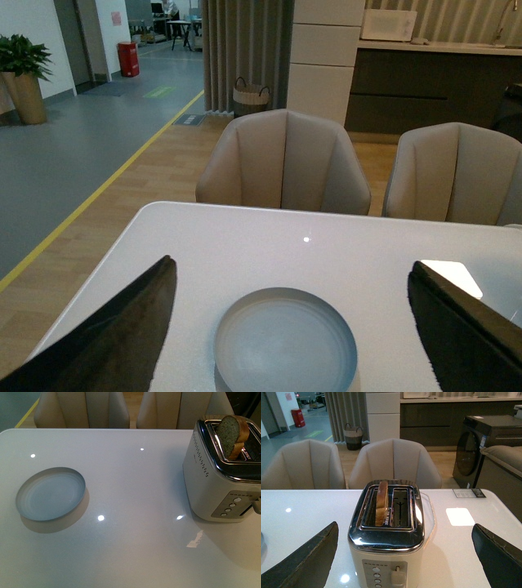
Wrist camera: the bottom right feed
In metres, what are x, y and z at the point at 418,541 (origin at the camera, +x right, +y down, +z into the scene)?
(0.049, 0.089, 0.293)

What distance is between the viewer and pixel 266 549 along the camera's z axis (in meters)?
0.506

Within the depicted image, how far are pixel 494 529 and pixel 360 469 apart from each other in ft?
2.119

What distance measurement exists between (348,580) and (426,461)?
0.683 meters

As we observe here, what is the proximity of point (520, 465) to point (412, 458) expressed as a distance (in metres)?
0.853

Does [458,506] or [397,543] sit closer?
[397,543]

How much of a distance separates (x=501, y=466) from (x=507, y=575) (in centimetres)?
160.1

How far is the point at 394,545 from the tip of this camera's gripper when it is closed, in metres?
0.196

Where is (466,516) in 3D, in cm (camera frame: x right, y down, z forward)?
(29.2, 9.4, 62.9)

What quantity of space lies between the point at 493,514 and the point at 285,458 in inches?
43.19

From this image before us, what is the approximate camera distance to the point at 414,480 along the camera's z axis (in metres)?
0.942

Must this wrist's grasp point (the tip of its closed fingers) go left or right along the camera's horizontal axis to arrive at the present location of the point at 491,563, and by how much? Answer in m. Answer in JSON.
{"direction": "right", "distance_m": 0.044}

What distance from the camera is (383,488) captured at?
37.7 cm

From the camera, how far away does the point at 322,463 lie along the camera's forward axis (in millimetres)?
930

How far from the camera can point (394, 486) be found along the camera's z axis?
447mm

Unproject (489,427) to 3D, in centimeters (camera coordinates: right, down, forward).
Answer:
(94.5, -62.0, 155.7)

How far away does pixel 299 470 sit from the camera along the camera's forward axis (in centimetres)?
95.4

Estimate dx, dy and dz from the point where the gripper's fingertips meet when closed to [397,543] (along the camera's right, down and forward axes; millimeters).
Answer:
(2, 68, 186)

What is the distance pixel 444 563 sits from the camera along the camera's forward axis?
18.13 inches

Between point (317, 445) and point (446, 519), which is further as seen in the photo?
point (317, 445)

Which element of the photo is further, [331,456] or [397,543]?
[331,456]

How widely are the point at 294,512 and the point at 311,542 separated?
682 mm

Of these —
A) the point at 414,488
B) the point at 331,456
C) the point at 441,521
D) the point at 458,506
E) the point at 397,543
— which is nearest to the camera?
the point at 397,543

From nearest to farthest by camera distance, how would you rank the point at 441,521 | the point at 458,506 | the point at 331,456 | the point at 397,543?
the point at 397,543
the point at 441,521
the point at 458,506
the point at 331,456

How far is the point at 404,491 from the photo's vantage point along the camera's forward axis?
44.2cm

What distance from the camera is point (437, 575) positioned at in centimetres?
43.0

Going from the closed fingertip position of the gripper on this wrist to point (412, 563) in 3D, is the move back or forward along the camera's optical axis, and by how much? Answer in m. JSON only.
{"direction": "forward", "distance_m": 0.200}
